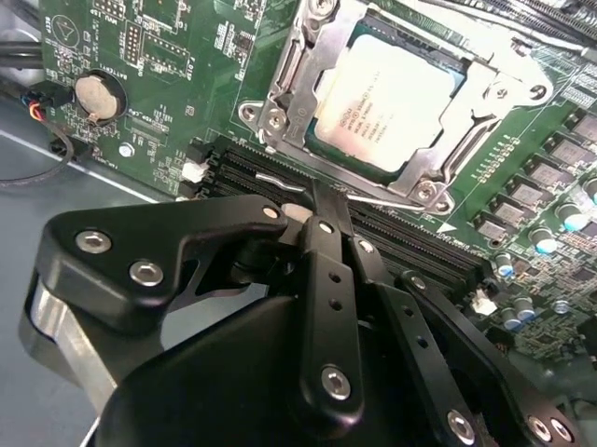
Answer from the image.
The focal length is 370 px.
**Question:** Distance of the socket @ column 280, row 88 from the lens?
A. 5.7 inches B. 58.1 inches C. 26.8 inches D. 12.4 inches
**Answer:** A. 5.7 inches

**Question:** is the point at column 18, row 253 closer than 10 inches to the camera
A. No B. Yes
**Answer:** B. Yes

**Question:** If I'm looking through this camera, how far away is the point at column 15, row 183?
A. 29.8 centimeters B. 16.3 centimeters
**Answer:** B. 16.3 centimeters

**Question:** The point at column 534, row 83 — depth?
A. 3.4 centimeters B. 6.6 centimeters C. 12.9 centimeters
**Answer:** C. 12.9 centimeters

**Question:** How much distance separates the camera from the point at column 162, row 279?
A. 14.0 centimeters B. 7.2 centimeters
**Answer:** B. 7.2 centimeters

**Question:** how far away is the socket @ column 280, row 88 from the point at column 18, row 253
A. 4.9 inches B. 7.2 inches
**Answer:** A. 4.9 inches

